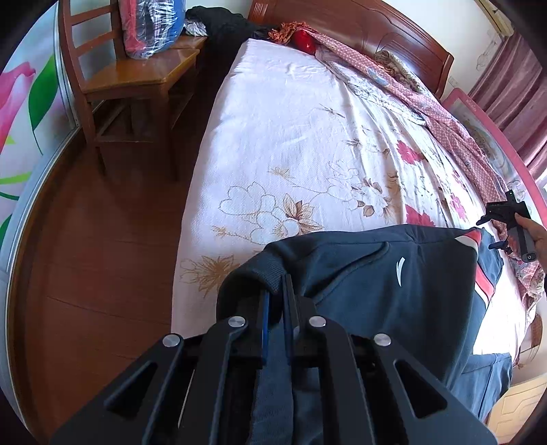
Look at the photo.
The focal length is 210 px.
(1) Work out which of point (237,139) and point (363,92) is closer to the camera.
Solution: Point (237,139), by the look of it.
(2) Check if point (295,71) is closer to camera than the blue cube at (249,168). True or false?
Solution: I can't find the blue cube in this picture.
